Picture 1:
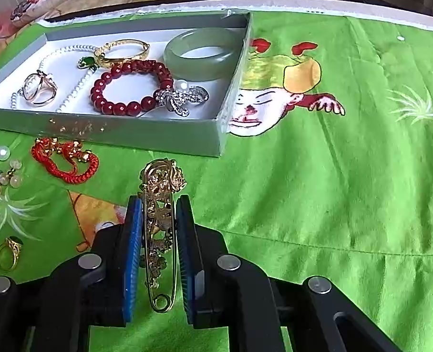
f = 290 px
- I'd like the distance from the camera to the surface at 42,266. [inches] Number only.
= 5.8
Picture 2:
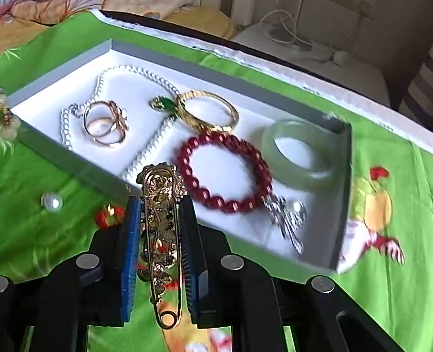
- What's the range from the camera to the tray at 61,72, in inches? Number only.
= 10.2
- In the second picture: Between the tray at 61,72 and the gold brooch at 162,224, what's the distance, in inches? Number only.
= 9.1
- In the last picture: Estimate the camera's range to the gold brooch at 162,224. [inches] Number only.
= 4.7
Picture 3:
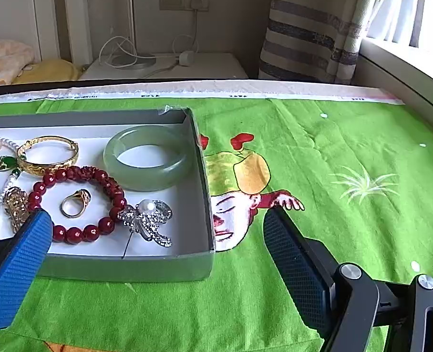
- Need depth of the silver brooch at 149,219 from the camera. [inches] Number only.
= 7.3
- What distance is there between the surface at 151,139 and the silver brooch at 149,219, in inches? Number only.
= 4.5
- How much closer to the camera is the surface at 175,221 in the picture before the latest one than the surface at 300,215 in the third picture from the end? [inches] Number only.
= 1.4
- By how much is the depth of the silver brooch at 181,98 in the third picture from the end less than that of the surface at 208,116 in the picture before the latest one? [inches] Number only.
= 3.1
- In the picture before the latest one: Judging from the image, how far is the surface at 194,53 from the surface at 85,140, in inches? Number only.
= 8.7
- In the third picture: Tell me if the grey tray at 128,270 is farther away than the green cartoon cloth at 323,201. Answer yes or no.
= no
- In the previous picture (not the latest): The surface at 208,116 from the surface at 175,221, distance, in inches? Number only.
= 7.2
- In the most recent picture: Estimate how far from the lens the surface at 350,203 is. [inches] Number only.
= 9.5
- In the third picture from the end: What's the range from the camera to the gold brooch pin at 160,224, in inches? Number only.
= 4.6
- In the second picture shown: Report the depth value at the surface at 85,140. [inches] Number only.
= 9.1
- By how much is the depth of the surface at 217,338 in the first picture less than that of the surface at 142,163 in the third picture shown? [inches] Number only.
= 5.4
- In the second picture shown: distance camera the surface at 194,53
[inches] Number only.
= 15.0
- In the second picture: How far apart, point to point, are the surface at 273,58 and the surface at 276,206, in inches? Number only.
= 11.3
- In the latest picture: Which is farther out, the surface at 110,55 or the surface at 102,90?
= surface at 110,55
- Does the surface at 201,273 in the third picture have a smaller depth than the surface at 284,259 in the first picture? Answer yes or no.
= no
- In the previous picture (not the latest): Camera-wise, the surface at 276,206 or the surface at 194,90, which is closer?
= surface at 276,206
